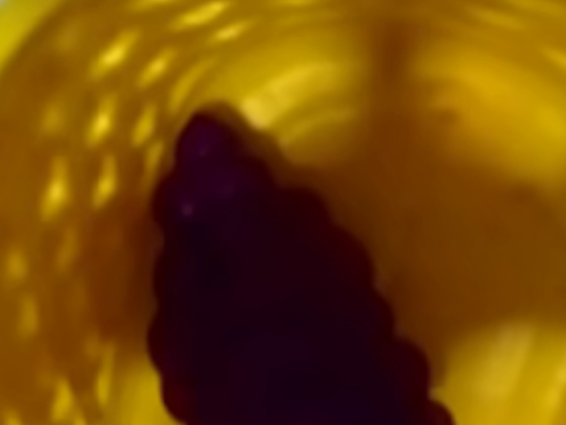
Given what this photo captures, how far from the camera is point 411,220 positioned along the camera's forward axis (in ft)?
0.64

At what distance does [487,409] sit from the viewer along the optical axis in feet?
0.66

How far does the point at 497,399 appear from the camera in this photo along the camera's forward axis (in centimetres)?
20.0

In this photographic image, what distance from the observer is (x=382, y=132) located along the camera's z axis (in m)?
0.19

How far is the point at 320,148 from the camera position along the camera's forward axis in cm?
19.0

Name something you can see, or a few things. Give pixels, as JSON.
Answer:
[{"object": "grapes", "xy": [290, 387]}]
